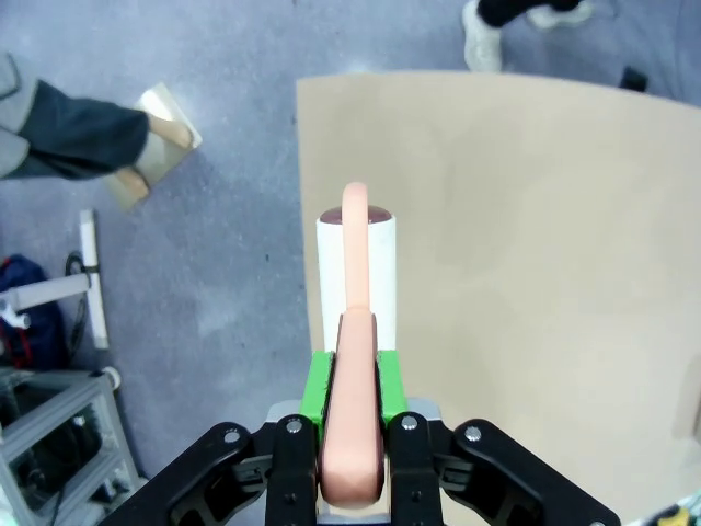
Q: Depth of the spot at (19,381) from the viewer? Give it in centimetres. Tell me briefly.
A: Looks like 104.5 centimeters.
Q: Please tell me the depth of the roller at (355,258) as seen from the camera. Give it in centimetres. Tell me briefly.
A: Roughly 18.1 centimeters.
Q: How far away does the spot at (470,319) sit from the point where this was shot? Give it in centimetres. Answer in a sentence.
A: Its depth is about 36.5 centimeters.
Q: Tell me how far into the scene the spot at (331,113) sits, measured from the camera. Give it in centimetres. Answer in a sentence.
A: It's 34.6 centimeters away.
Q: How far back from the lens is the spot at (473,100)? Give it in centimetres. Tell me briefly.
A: Looks like 34.3 centimeters.
